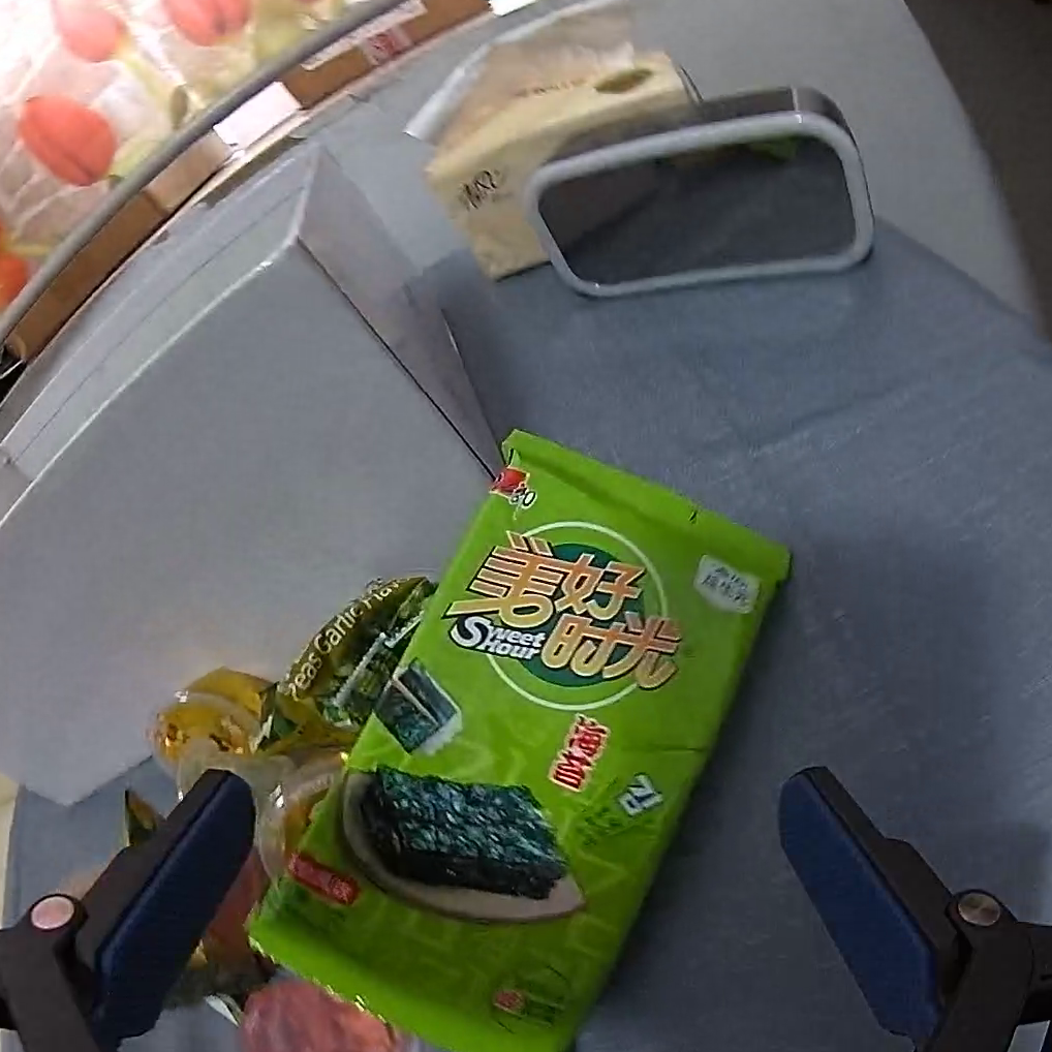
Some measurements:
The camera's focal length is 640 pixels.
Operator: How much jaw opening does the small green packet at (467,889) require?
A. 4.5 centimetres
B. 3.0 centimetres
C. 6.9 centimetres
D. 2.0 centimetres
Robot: C
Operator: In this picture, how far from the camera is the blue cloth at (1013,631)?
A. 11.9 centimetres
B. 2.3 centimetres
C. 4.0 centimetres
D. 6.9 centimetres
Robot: A
